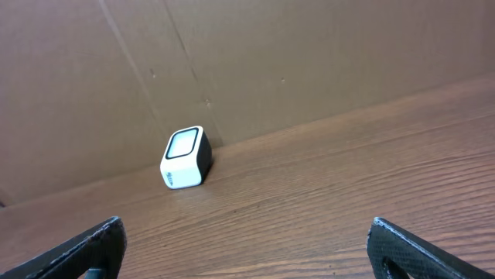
| sideways move to the white barcode scanner | Left 12 centimetres. |
| remaining end effector advance to the white barcode scanner | 37 centimetres. |
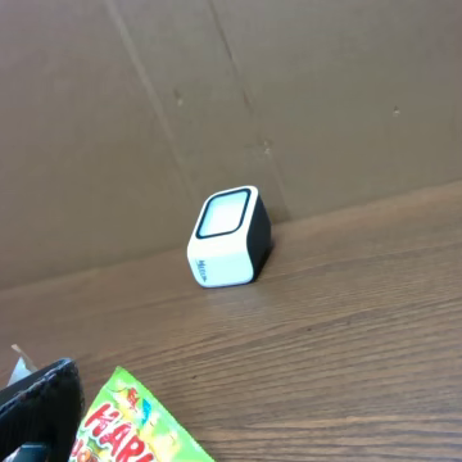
| sideways move to the white barcode scanner | Left 7 centimetres. |
| remaining end effector advance to the white barcode scanner | 39 centimetres. |
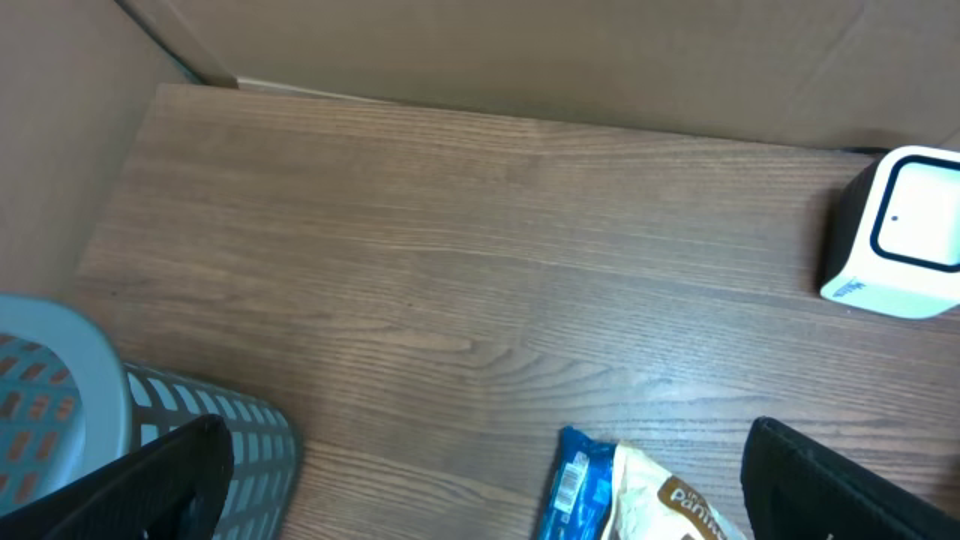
| sideways move to the white barcode scanner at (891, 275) | Right 33 centimetres. |
| remaining end effector advance to the pale pouch | 19 centimetres. |
